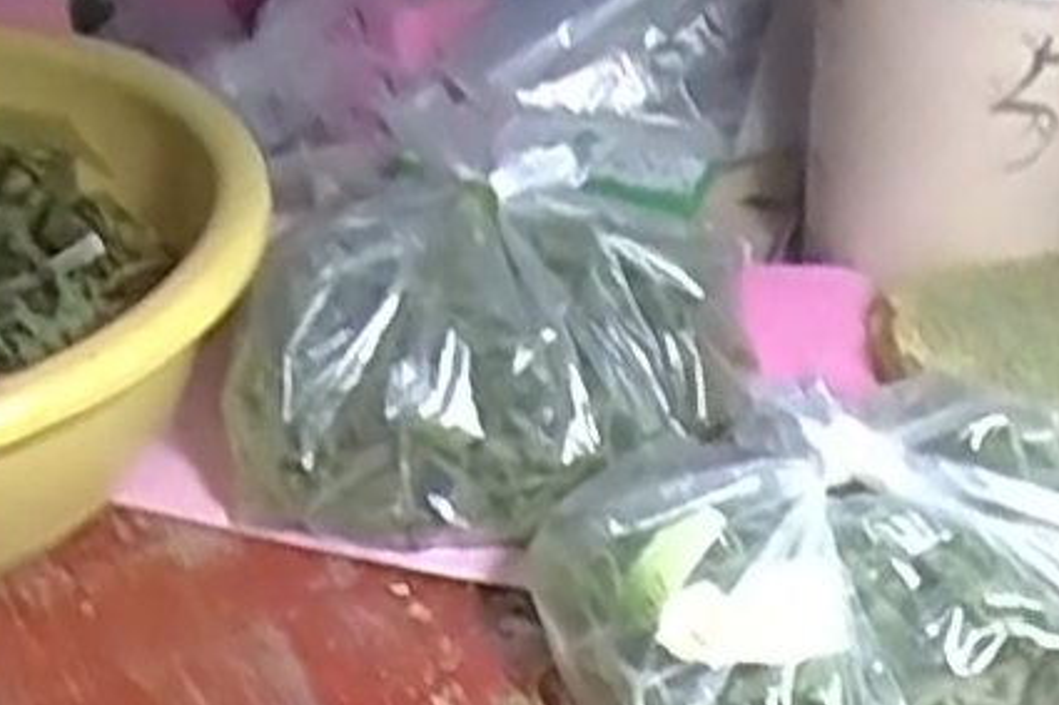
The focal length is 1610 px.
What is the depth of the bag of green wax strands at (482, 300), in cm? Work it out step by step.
Endpoints: (230, 352), (740, 352)
Physical span ≈ 13.3 cm
Span in the image = 740 − 230 = 510 px
Distance from the camera = focal length × physical span ÷ span in the image = 1610 × 13.3 ÷ 510 = 42.0 cm
